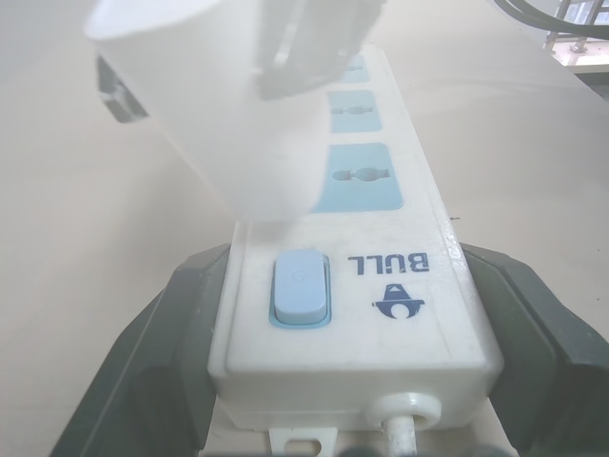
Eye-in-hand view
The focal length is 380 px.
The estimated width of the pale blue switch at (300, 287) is 1.2 centimeters.
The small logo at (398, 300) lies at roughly 7.7 centimeters from the camera.
